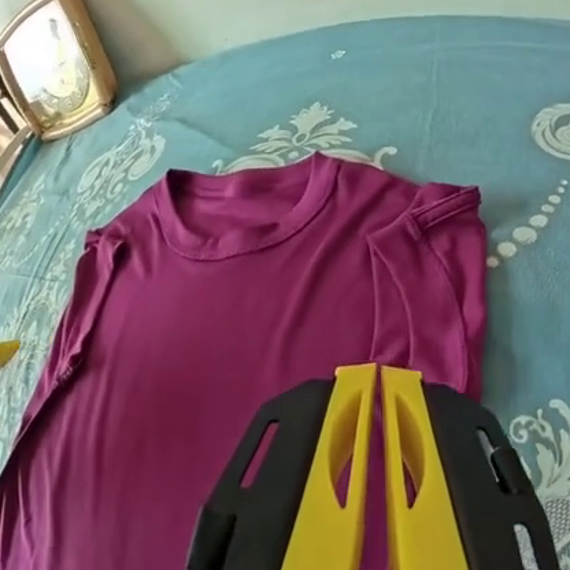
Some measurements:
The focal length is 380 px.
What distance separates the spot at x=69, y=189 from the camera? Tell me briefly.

About 1.011 metres from the camera.

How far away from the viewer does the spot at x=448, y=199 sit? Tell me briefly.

The depth is 0.396 metres.

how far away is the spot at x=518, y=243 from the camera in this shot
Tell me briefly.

That's 0.367 metres.

